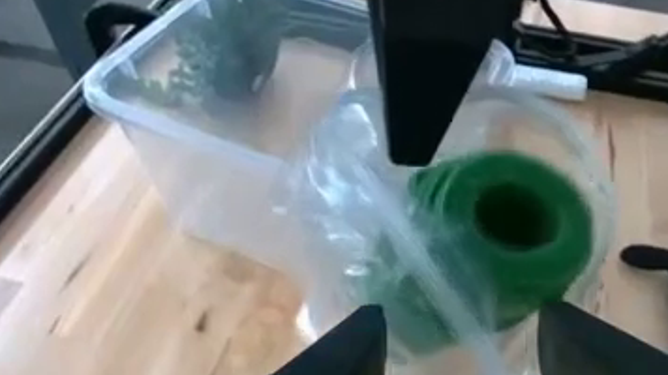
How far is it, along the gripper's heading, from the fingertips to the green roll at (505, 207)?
5.5 centimeters.

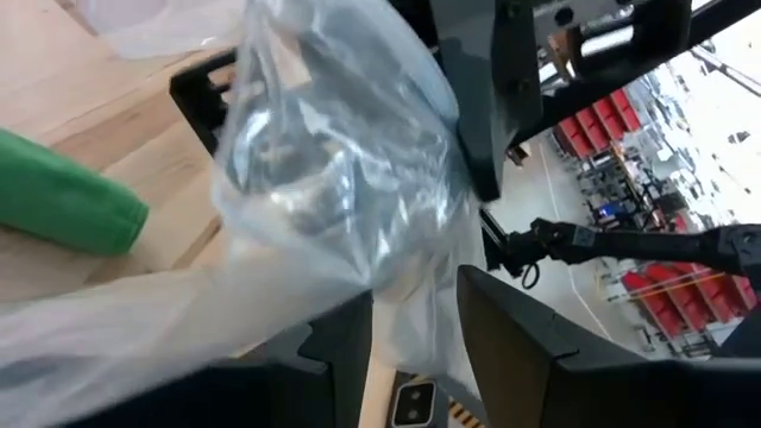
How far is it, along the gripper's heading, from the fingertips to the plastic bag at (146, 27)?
29.6 centimeters.

